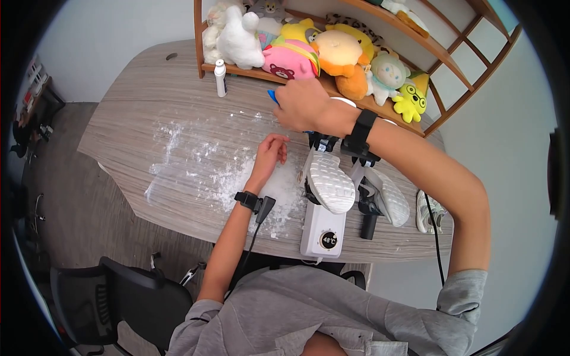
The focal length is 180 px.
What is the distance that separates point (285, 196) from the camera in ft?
1.636

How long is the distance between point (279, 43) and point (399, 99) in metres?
0.539

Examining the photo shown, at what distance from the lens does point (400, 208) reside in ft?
0.916

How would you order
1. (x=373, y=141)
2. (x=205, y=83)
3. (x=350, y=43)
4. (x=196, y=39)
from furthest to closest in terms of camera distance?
(x=205, y=83) > (x=350, y=43) > (x=196, y=39) > (x=373, y=141)

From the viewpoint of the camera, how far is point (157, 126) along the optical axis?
1.583 ft

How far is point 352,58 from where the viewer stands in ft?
1.624

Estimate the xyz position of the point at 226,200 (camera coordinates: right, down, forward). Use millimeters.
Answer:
(-158, 68, 464)

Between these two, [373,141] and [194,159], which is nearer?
[373,141]

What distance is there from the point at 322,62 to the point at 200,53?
417 millimetres

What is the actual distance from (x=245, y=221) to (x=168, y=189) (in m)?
0.248

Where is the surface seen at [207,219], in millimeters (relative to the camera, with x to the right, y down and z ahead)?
(-205, 117, 438)

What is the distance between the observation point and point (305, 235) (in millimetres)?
467

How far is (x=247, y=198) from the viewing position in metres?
0.411

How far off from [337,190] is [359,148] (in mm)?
73

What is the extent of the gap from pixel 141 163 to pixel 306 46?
62.6 centimetres

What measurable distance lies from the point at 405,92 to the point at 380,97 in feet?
0.439

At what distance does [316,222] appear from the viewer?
1.382 feet

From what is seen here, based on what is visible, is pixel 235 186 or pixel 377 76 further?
pixel 377 76

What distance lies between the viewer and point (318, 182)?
26.8 cm

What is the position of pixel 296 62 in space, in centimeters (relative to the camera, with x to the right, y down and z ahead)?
(3.3, -33.2, 46.7)

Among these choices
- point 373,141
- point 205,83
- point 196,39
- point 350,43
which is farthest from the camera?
point 205,83

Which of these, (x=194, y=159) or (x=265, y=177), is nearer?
(x=265, y=177)

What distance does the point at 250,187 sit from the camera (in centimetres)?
42.1
